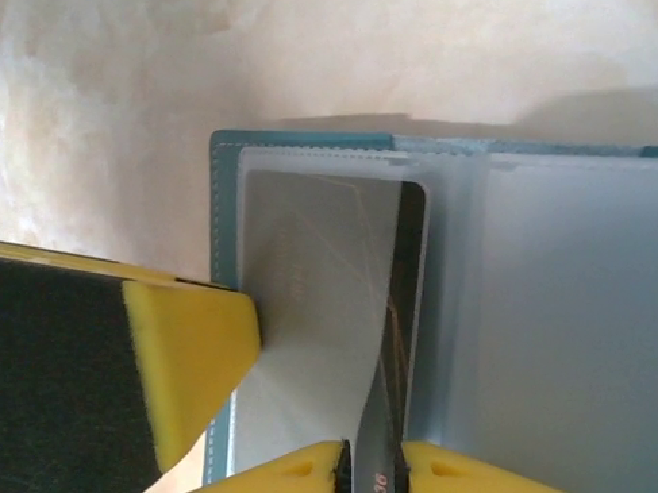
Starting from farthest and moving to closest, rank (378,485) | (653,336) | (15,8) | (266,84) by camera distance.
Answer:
(15,8) > (266,84) > (378,485) > (653,336)

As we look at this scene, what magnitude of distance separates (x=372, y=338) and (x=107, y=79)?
128 millimetres

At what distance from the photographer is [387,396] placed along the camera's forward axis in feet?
0.333

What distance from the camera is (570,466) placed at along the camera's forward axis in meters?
0.079

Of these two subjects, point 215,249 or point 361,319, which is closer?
point 361,319

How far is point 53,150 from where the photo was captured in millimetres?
206

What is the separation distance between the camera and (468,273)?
88mm

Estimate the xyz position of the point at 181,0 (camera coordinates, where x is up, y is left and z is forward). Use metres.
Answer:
(0.065, 0.039, 0.146)

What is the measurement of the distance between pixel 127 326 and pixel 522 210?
67mm

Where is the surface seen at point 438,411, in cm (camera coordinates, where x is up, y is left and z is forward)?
(-3.0, -2.0, 9.4)

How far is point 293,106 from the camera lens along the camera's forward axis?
0.403 feet

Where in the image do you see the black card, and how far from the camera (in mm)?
[407, 288], 96 mm

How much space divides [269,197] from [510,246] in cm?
6.0

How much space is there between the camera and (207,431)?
15.1cm

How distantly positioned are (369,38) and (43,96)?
15.1cm

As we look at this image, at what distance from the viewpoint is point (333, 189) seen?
109mm

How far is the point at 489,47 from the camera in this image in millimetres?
91

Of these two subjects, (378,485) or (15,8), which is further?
(15,8)
